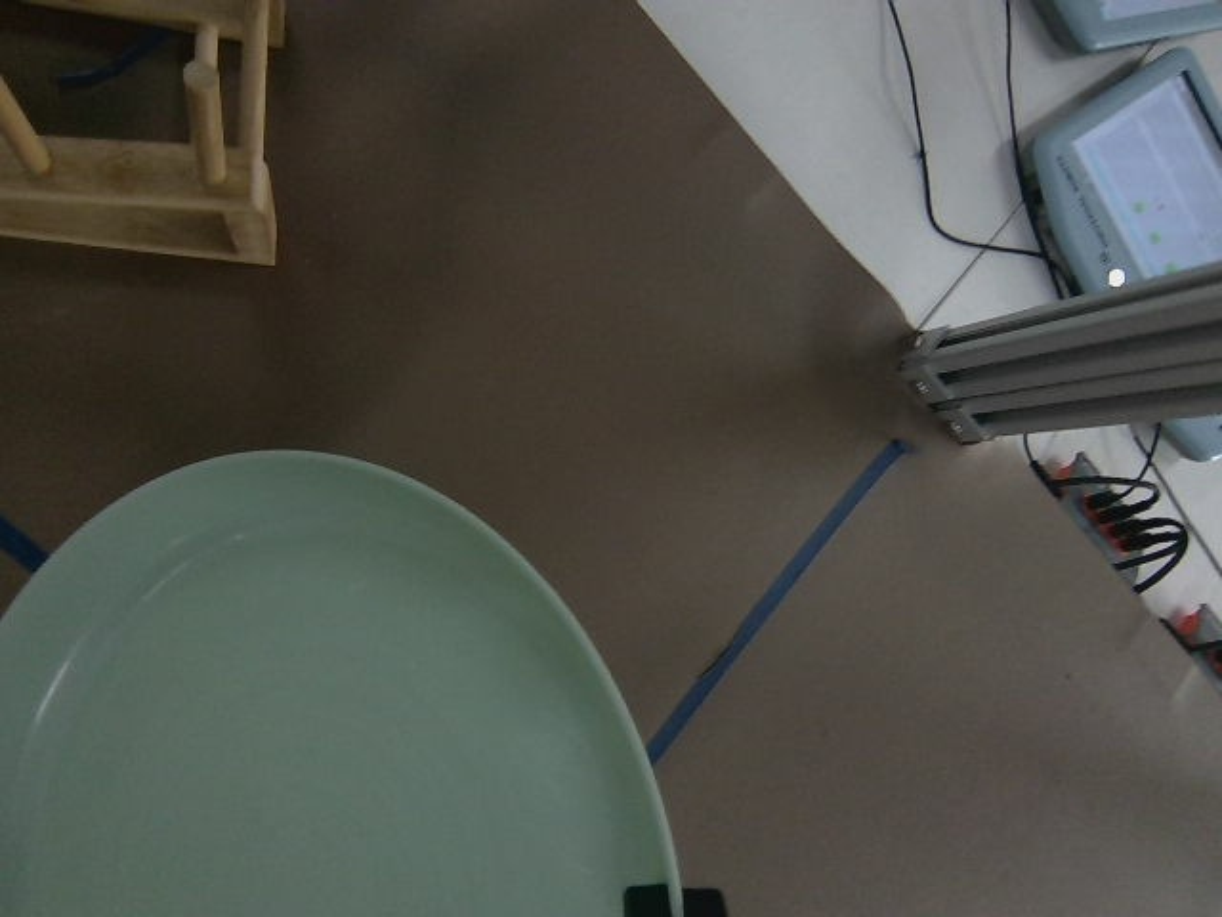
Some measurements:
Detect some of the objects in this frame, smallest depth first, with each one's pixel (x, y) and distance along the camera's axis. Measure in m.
- wooden dish rack: [207, 197]; 0.354 m
- blue tape strip: [14, 541]; 0.360 m
- blue tape strip: [151, 39]; 0.388 m
- power strip: [1074, 499]; 0.642 m
- gray tablet device: [1129, 182]; 0.728 m

